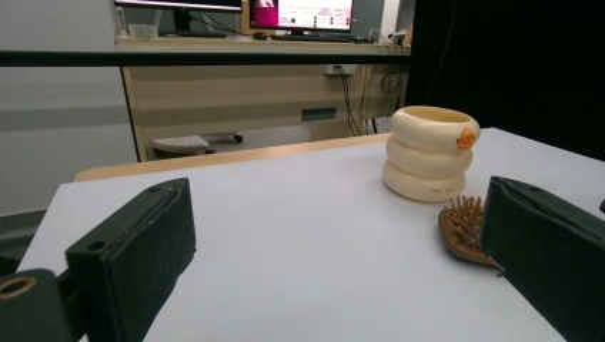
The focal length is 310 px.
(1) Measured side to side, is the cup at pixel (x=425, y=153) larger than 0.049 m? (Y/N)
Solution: Y
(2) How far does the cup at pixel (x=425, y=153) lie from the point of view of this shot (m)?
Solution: 0.349 m
